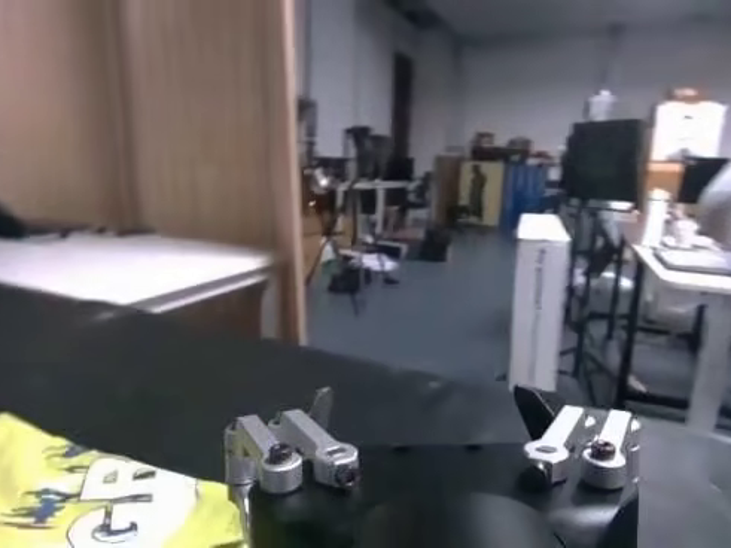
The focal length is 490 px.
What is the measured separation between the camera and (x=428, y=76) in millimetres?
7489

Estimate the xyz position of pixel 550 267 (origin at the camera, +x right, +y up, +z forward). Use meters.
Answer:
(0.433, 0.015, 1.121)

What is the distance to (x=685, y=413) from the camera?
2.021m

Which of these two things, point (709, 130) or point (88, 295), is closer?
point (88, 295)

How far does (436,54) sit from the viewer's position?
7.393 metres

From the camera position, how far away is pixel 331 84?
6573 mm

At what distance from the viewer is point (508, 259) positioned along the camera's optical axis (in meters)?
5.386

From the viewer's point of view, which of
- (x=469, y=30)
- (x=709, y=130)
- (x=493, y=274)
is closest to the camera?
(x=493, y=274)

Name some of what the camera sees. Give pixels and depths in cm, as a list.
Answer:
- shirt (49, 483): 37.1 cm

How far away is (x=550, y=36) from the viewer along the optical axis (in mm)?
6748

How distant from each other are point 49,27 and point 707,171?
3462 millimetres

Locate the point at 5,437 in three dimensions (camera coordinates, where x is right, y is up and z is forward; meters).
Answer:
(-0.296, -0.135, 0.422)

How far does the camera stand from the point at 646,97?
6412mm

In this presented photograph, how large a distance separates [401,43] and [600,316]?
5597mm

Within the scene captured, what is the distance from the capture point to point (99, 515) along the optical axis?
0.335 meters

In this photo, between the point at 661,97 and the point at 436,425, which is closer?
the point at 436,425

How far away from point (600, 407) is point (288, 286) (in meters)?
1.535

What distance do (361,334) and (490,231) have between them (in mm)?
4480
